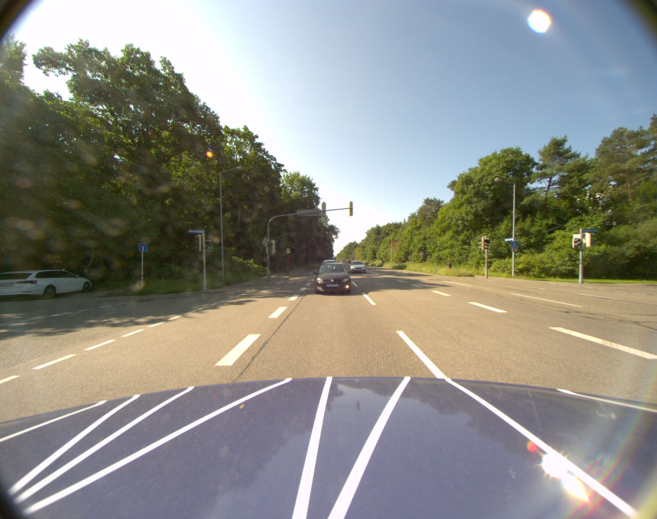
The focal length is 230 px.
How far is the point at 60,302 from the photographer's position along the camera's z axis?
10.7 meters

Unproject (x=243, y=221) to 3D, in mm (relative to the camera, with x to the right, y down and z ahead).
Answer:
(-11659, -5513, 31199)

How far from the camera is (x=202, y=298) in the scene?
37.6 feet

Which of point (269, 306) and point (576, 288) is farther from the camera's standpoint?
point (576, 288)

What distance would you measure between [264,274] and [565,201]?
34375 millimetres

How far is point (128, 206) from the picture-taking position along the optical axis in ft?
56.5

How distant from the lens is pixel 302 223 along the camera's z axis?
1829 inches

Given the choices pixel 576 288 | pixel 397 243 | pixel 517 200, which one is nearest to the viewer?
pixel 576 288

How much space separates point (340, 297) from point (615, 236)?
2475 cm

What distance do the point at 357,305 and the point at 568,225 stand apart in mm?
28189

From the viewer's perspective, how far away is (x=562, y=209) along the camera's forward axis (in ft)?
79.2

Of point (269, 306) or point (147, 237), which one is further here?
point (147, 237)

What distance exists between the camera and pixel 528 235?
22823 millimetres

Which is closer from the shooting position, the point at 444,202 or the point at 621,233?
the point at 621,233

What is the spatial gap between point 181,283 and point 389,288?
44.3ft

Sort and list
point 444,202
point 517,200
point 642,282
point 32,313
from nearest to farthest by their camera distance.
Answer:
1. point 32,313
2. point 642,282
3. point 517,200
4. point 444,202

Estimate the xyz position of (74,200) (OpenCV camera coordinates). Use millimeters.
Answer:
(-14785, -3574, 13379)

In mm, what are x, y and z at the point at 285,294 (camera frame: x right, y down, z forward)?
(-2280, 1645, 11750)

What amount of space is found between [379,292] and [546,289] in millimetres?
9591

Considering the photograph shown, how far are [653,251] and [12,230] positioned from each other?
4178 centimetres

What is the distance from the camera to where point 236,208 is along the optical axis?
30917mm

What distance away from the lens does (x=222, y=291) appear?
14329 millimetres

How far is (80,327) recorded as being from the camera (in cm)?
615
